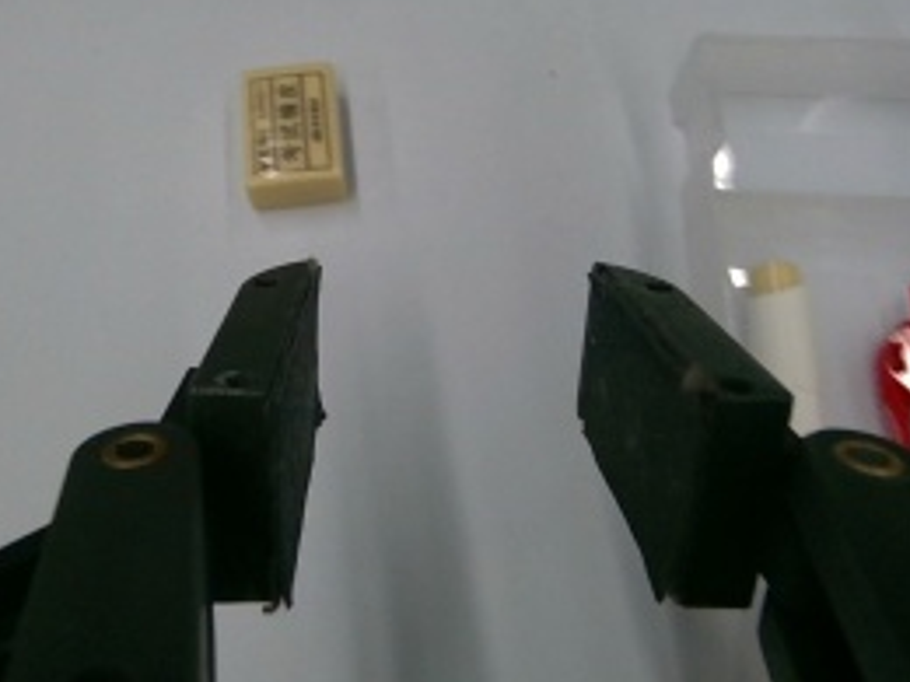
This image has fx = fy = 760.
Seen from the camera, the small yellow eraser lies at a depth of 18.0 cm.
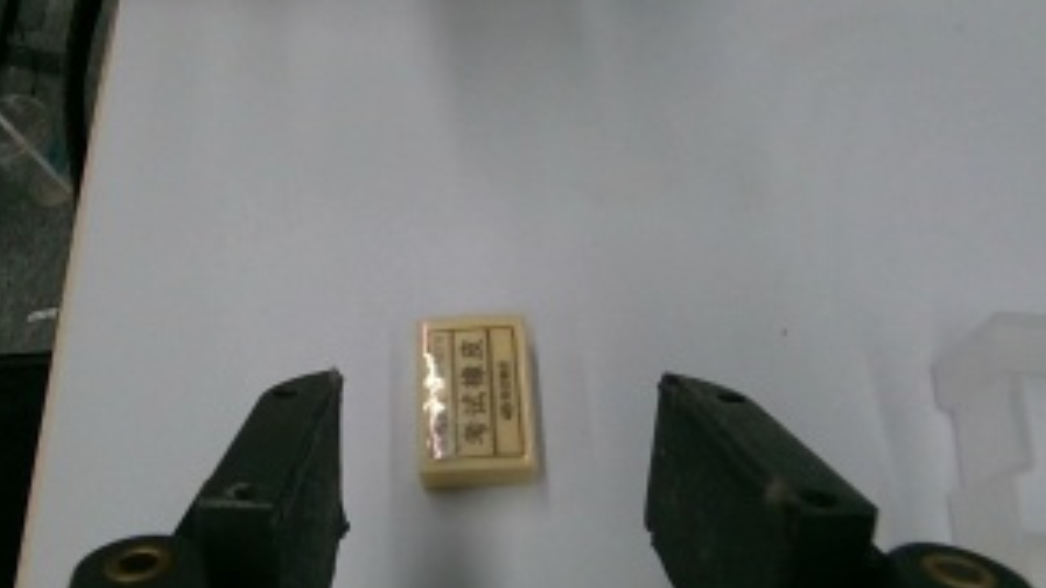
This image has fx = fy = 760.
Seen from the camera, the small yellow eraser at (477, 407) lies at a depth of 14.9 cm.
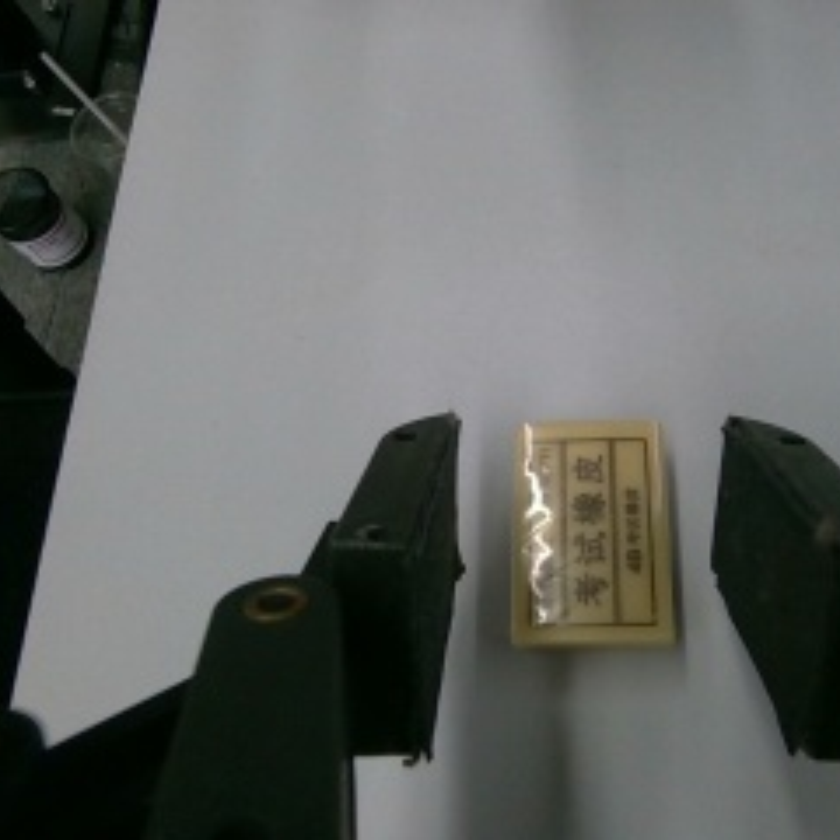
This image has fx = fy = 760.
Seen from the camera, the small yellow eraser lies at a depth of 10.8 cm.
